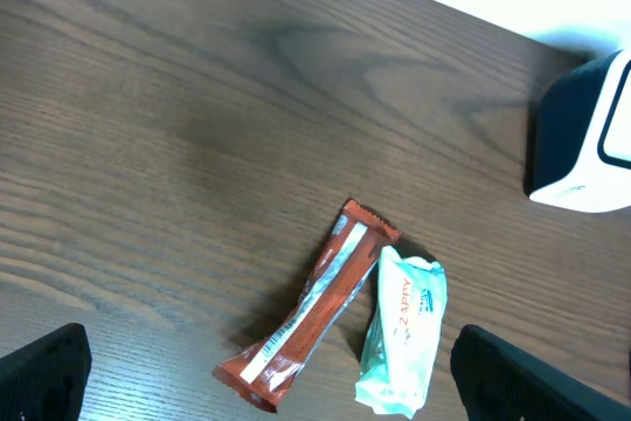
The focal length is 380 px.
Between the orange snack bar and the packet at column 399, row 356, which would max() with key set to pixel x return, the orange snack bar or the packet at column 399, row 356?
The packet.
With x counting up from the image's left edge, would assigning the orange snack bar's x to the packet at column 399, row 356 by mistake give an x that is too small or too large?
Too small.
